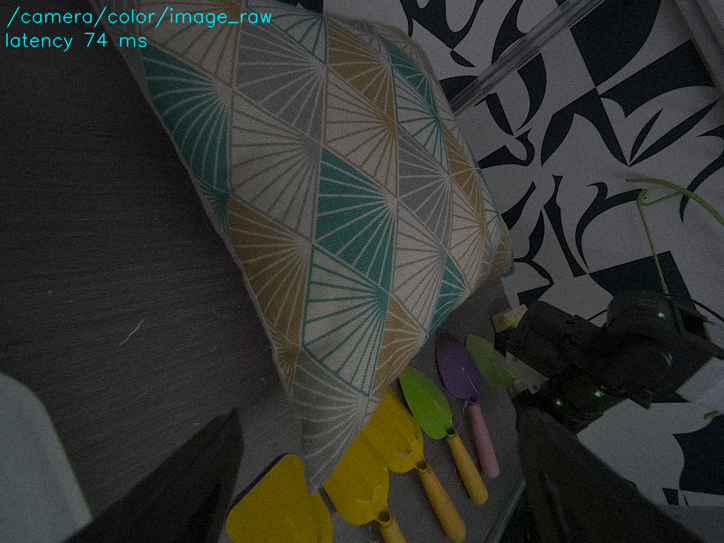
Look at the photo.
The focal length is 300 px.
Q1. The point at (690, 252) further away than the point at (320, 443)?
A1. yes

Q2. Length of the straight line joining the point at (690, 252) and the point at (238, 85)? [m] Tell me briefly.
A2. About 0.806 m, straight-line.

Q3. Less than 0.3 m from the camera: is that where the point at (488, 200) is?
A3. no

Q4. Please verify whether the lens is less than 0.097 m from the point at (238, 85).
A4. no

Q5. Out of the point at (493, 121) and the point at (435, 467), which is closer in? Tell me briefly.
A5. Should be the point at (435, 467).

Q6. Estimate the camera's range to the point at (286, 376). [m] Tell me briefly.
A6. 0.239 m or so.

